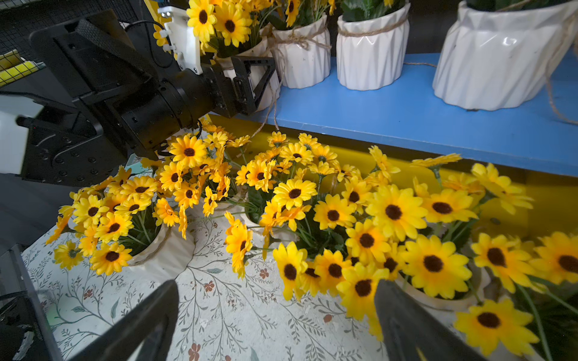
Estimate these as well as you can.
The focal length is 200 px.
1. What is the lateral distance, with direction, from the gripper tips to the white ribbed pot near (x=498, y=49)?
19.3 centimeters to the right to line up with the white ribbed pot near (x=498, y=49).
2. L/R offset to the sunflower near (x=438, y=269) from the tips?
It's 11.4 centimeters to the right.
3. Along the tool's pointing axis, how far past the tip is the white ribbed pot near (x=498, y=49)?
14.8 centimeters from the fingertips.
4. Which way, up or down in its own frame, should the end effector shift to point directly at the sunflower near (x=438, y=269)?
In the gripper's own frame, pointing straight at the sunflower near (x=438, y=269) requires the gripper to move down.
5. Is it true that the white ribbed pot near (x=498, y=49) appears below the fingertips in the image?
No.
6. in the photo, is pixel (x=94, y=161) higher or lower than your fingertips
Pixel (x=94, y=161) is higher in the photo.
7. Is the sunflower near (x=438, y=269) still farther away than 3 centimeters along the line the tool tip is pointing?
Yes
